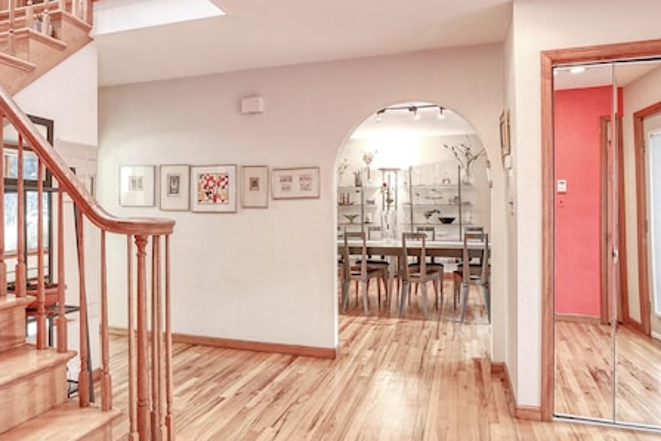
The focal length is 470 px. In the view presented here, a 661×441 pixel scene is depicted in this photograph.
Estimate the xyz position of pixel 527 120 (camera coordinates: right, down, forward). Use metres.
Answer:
(1.12, -0.57, 2.72)

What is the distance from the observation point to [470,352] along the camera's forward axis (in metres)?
4.10

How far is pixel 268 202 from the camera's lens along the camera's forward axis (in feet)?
13.4

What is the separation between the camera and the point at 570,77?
8.84 feet

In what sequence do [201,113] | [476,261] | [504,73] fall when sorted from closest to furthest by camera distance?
[504,73] < [201,113] < [476,261]

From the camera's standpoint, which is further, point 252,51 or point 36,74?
point 252,51

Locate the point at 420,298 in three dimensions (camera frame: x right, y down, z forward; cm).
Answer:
(120, 104, 641)

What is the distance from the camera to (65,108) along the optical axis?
2.96 metres

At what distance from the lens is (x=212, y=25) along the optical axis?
3053 millimetres

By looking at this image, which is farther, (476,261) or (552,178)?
(476,261)

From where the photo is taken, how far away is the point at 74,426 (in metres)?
1.68

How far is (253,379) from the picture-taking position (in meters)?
3.43

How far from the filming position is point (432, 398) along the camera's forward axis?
3.12 m

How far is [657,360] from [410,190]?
619cm

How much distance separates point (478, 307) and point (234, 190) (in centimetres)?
349

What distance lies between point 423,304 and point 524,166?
9.89ft

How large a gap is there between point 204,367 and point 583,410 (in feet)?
8.50

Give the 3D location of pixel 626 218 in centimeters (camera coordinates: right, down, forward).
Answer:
(166, -2, 273)

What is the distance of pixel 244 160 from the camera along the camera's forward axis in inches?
163

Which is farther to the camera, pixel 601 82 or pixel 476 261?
pixel 476 261

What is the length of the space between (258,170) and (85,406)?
255 centimetres

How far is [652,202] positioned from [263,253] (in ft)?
9.18

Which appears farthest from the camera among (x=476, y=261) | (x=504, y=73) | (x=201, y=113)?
(x=476, y=261)
